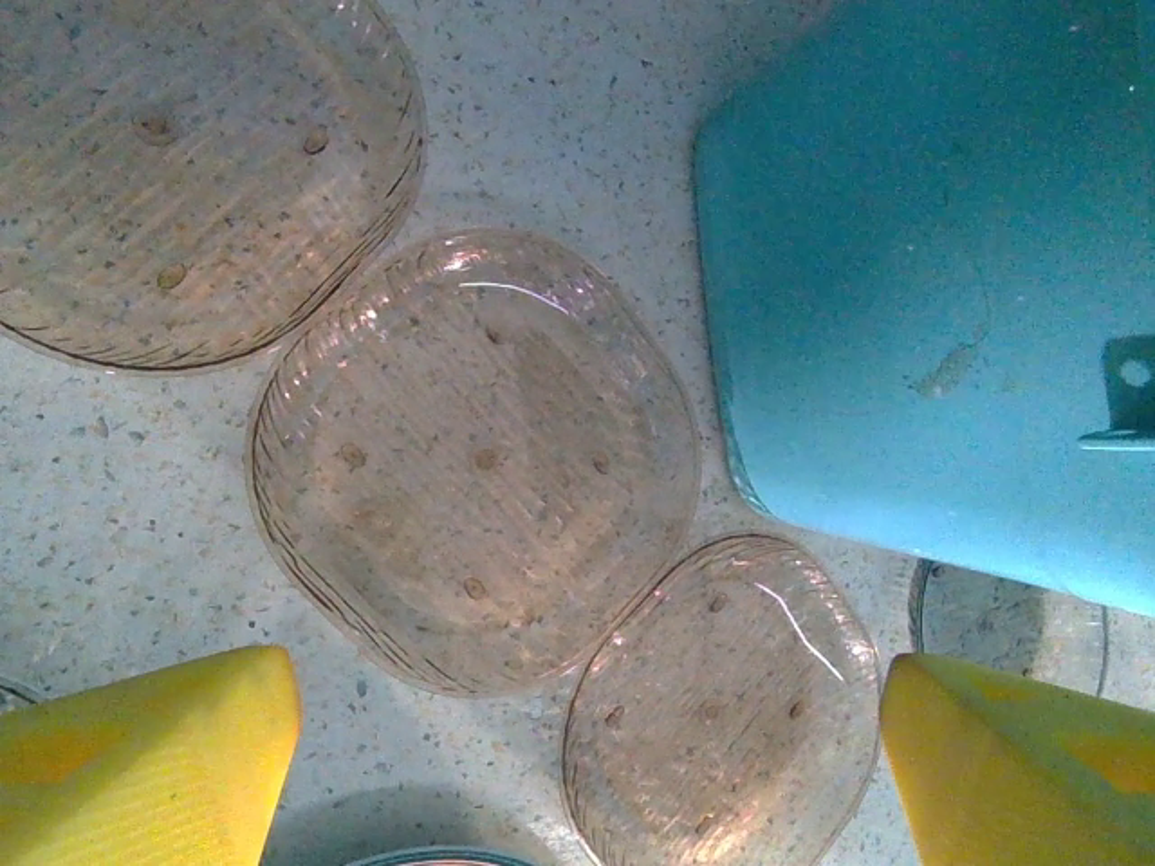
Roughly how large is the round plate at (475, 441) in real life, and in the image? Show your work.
Actual span ≈ 14.5 cm
Edges: (330, 617), (621, 301)
Span in pixels = √((621 − 330)² + (617 − 301)²) = 430 px
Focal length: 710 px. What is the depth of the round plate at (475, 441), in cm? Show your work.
Distance from the camera = focal length × actual span / span in pixels = 710 × 14.5 / 430 = 23.9 cm
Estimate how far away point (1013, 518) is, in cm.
17.2
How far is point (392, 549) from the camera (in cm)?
23.7
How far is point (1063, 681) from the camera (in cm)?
38.7
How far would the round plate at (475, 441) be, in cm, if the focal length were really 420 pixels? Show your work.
Distance from the camera = focal length × actual span / span in pixels = 420 × 14.5 / 430 = 14.2 cm
